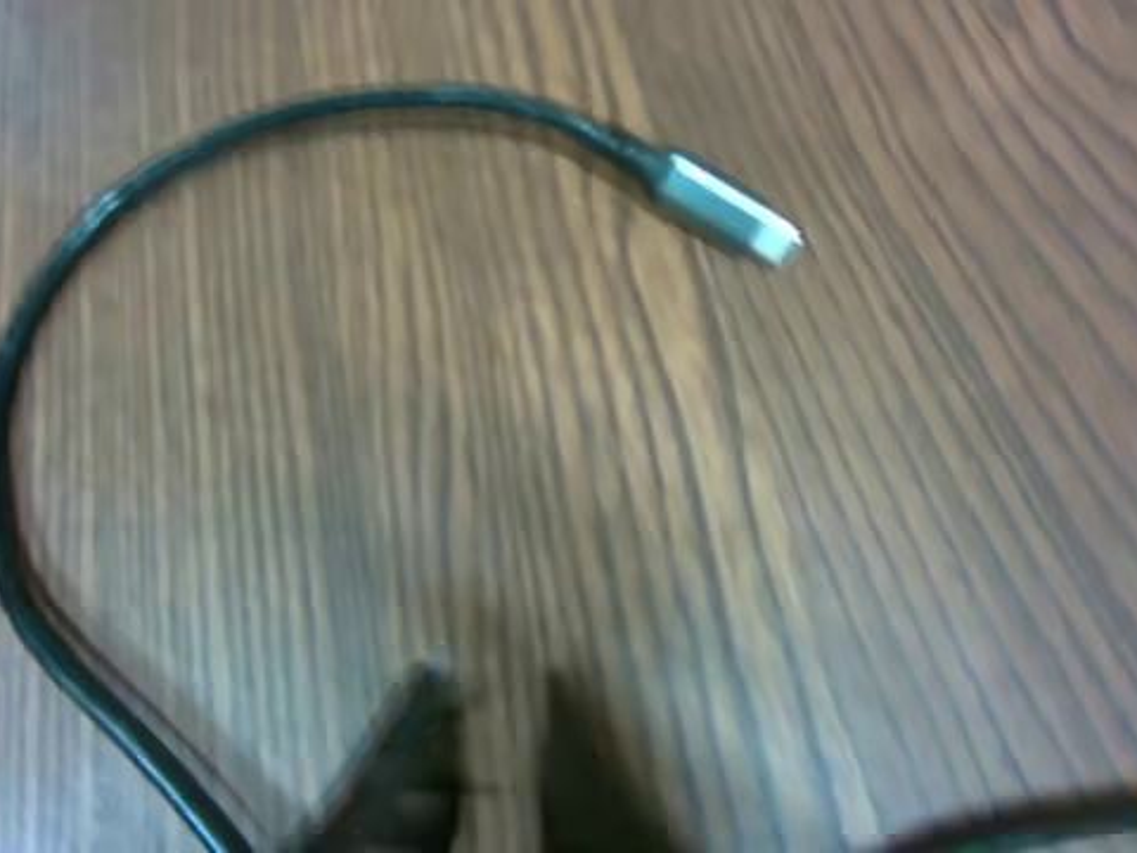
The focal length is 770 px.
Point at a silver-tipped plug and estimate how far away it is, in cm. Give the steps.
Location: (697, 193)
Opposite edges: (659, 173), (799, 252)
Apparent span = √((799 − 659)² + (252 − 173)²) = 161 px
Actual span ≈ 3.2 cm
Distance = focal length × actual span ÷ apparent span = 770 × 3.2 ÷ 161 = 15.3 cm
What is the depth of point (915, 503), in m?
0.136
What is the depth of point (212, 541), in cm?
13.7
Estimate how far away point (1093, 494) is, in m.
0.136
